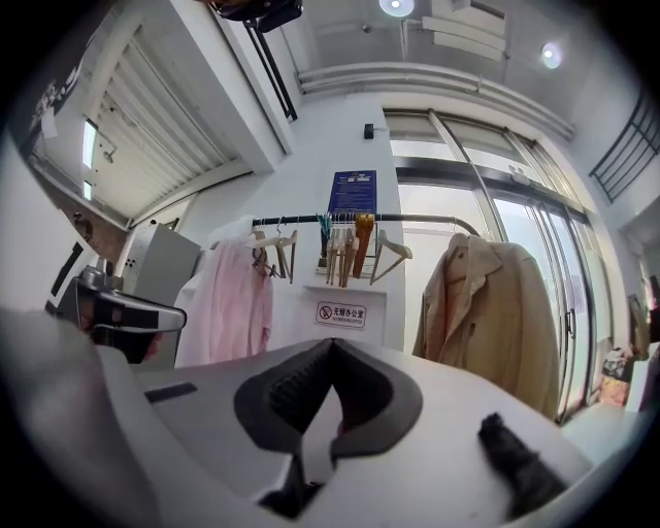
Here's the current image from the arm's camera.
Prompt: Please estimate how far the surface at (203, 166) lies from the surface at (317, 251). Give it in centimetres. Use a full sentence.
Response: Going straight from the surface at (203, 166) to the surface at (317, 251) covers 207.5 centimetres.

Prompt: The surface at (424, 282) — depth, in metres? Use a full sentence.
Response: In this image, the depth of the surface at (424, 282) is roughly 1.012 metres.

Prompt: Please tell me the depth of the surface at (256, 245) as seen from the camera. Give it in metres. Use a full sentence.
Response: Along the camera's viewing axis, the surface at (256, 245) is 0.370 metres out.

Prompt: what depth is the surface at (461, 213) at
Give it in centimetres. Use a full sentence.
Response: The depth of the surface at (461, 213) is 118.1 centimetres.

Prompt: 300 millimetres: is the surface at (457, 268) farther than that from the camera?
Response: Yep

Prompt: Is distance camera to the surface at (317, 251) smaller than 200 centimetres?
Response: Yep

